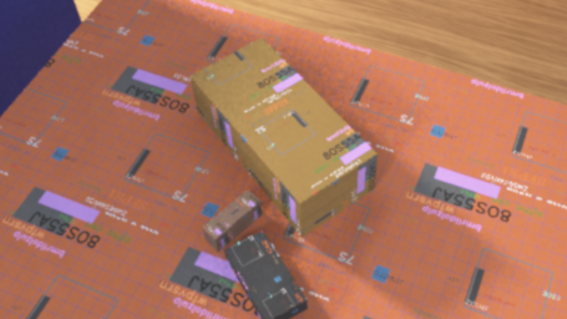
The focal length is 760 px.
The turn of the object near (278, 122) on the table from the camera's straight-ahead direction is 32 deg.
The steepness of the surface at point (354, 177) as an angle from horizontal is 89 deg.
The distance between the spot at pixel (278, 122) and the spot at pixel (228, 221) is 13.1 centimetres.
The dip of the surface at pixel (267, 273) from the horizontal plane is 0 deg.
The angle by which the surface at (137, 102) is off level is 0 deg.
